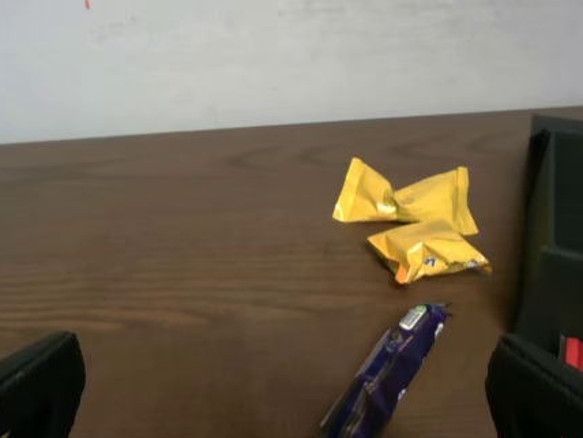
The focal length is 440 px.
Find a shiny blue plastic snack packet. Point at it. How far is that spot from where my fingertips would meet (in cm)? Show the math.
Where the fingertips would meet: pixel (275, 358), depth ≈ 9.5 cm
Shiny blue plastic snack packet: pixel (352, 426), depth ≈ 21.3 cm
Forward = object depth - fingertip depth = 21.3 - 9.5 = 11.8 cm
Right of the fingertips ≈ 3.6 cm
Down from the fingertips ≈ 7.5 cm
Distance = √(forward² + right² + down²) = √(11.8² + 3.6² + 7.5²) = 14.4 cm
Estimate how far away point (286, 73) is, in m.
0.577
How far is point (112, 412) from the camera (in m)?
0.259
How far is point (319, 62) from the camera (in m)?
0.571
